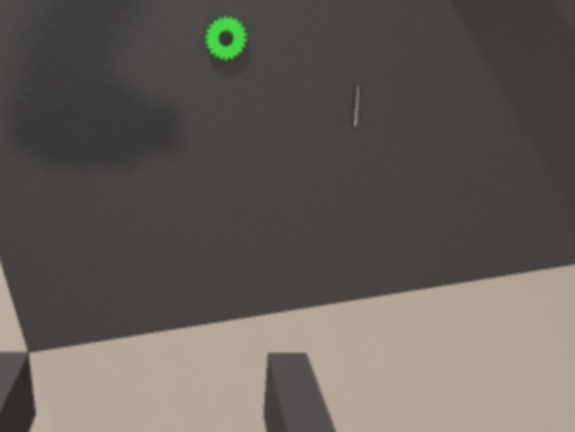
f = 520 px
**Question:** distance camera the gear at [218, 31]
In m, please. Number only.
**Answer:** 0.399

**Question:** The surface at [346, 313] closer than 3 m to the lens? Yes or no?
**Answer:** yes

